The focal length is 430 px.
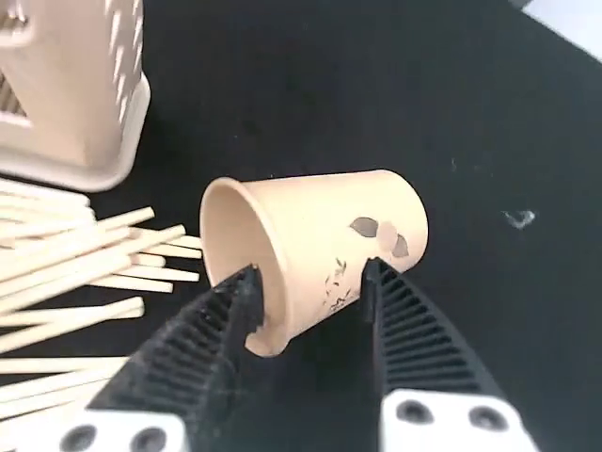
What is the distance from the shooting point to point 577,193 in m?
0.31

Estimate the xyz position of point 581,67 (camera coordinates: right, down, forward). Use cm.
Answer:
(23.7, -12.7, 35.4)

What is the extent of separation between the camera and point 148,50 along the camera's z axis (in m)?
0.23

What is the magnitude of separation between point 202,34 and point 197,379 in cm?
21.2

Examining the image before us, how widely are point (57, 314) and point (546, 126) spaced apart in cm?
33.8

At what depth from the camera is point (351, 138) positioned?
10.26 inches

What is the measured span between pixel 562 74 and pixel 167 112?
0.31 m

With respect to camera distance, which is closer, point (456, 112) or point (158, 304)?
point (158, 304)

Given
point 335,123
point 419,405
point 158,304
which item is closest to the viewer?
point 419,405

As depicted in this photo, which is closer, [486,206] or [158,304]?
[158,304]

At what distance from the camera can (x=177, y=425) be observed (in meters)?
0.08

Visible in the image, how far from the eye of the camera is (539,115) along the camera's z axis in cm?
32.0

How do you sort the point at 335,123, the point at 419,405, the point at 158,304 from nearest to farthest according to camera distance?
the point at 419,405, the point at 158,304, the point at 335,123

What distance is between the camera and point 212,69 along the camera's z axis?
242mm

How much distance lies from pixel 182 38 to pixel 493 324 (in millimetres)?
247

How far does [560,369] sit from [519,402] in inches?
1.55

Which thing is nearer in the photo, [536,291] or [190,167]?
[190,167]

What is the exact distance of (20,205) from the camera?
0.609 ft

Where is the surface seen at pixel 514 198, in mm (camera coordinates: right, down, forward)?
(149, -15, 291)

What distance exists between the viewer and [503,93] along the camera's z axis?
0.31 metres

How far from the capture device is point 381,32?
0.955 ft

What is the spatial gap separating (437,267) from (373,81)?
0.411 feet

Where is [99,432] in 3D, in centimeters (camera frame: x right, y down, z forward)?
(-3.5, 3.7, 7.5)
